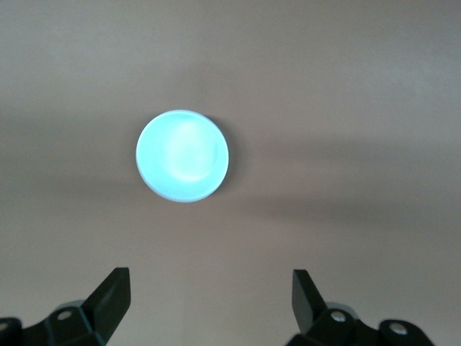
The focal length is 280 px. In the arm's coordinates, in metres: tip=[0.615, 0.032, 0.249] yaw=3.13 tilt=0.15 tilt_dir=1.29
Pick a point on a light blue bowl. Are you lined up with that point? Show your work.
Light blue bowl: at (181, 148)
Going straight down, the gripper lands at: (230, 170)
Error right in the image ≈ -0.067 m
Error up in the image ≈ 0.034 m
Image right, in the arm's axes = (cos(yaw), sin(yaw)) = (cos(3.13), sin(3.13)) = (-1.000, 0.012)
Image up, in the arm's axes = (-sin(yaw), cos(yaw)) = (-0.012, -1.000)
Move = error right × image right + error up × image up = -0.067 × (-1.000, 0.012) + 0.034 × (-0.012, -1.000) = (0.067, -0.035) m
Goal = tip + move = (0.615, 0.032) + (0.067, -0.035) = (0.682, -0.003) m
Distance to move = √(0.067² + (-0.035)²) = 0.076 m
Lined up (within 0.02 m)? 0.076 ≥ 0.02, so no
